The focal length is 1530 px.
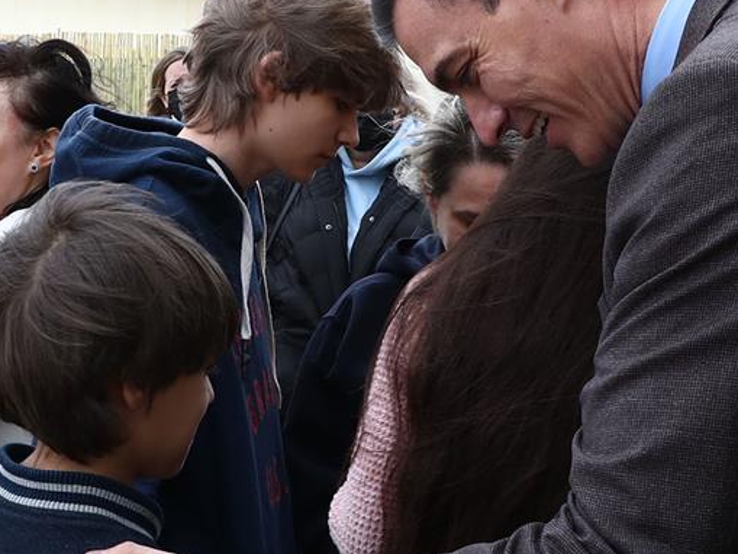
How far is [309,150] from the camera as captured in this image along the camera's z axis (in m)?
2.51

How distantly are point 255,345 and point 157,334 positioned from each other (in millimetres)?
722

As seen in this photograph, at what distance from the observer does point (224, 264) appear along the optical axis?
2.30m

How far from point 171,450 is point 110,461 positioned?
75mm

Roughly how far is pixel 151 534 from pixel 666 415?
64 cm

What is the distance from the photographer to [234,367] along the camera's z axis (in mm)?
2164

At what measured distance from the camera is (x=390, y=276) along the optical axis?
2.63m

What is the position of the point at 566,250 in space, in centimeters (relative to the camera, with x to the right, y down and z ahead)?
(24, -3, 189)

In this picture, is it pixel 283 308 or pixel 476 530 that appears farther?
pixel 283 308

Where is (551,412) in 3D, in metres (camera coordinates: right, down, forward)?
(0.22, 0.17, 1.88)

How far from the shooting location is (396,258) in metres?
2.71

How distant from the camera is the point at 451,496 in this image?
194 centimetres

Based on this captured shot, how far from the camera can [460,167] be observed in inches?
101

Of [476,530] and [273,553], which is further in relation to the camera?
[273,553]

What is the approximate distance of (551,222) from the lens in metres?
1.90

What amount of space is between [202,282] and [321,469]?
92 cm

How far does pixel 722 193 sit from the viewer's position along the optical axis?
144 centimetres

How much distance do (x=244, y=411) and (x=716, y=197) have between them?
934mm

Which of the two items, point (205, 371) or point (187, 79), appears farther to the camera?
point (187, 79)

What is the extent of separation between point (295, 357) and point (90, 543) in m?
2.77

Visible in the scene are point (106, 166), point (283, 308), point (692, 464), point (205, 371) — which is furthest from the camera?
point (283, 308)

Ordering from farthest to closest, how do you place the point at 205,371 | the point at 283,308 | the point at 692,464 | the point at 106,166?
the point at 283,308 → the point at 106,166 → the point at 205,371 → the point at 692,464

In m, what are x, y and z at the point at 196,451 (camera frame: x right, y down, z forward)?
(-0.25, 0.25, 2.16)
